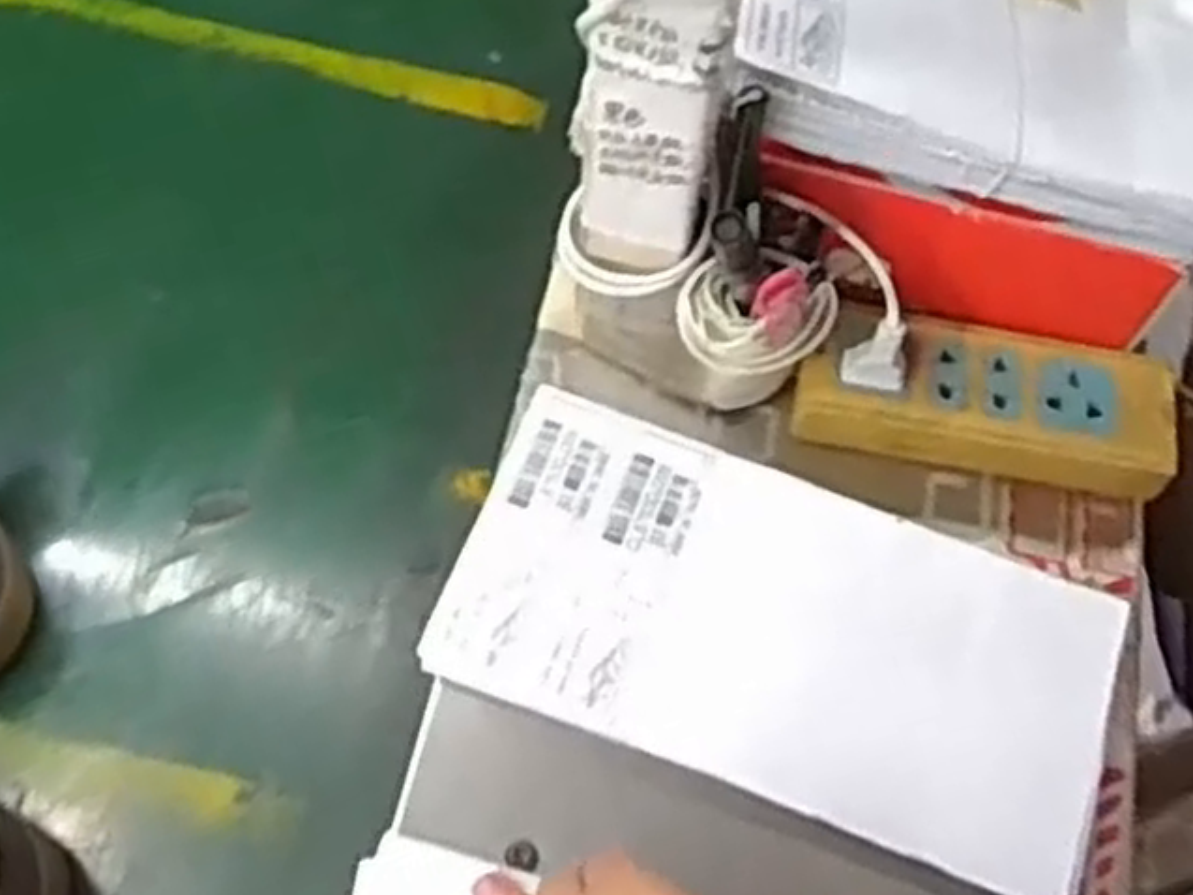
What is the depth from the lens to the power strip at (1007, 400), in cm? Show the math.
Opposite edges: (799, 373), (1177, 436)
Physical size across the view ≈ 16.0 cm
Size in the image = √((1177 − 799)² + (436 − 373)²) = 383 px
Focal length ≈ 1400 px
Distance = focal length × physical size / size in the image = 1400 × 16.0 / 383 = 58.5 cm
